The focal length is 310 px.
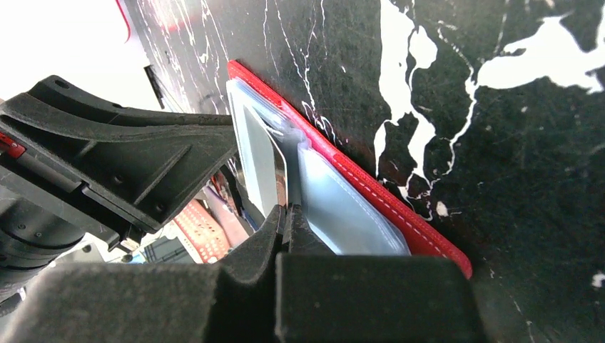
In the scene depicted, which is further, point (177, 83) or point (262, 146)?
point (177, 83)

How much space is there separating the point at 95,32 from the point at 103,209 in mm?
357

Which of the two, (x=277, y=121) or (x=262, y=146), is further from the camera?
(x=262, y=146)

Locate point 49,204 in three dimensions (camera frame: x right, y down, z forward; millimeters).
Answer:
(-137, 16, 165)

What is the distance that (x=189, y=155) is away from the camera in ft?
0.642

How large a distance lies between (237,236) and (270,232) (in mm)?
481

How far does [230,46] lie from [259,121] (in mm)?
53

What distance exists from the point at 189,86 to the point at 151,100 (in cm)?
38.5

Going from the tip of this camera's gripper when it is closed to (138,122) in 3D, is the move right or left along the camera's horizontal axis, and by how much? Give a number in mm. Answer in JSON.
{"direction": "left", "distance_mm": 97}

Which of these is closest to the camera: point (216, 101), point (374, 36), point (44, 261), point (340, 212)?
point (374, 36)

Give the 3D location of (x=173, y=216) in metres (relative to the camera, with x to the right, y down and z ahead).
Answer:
(-0.084, 0.027, 0.200)

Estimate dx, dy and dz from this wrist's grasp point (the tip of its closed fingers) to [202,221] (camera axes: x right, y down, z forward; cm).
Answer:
(-25.3, 10.3, 65.1)

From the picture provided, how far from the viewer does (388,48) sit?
0.256 ft

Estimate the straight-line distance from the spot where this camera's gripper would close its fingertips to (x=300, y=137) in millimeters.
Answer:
38

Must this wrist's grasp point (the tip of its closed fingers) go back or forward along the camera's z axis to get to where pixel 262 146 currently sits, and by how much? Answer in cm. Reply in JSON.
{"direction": "forward", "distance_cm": 1.9}

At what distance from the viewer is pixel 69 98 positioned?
182 mm

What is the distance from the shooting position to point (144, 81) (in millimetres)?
627

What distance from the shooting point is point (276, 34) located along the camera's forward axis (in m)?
0.123

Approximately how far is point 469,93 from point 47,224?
223 millimetres

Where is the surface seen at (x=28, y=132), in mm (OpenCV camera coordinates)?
(-138, -21, 154)

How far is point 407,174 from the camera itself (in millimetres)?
93

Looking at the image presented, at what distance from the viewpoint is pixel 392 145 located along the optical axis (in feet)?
0.303

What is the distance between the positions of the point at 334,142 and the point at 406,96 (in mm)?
44

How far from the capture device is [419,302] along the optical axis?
0.100 ft

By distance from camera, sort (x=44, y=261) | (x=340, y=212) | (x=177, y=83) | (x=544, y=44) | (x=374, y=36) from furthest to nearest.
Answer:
(x=177, y=83)
(x=44, y=261)
(x=340, y=212)
(x=374, y=36)
(x=544, y=44)

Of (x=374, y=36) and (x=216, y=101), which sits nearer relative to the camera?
(x=374, y=36)

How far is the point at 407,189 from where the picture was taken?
9.6 centimetres
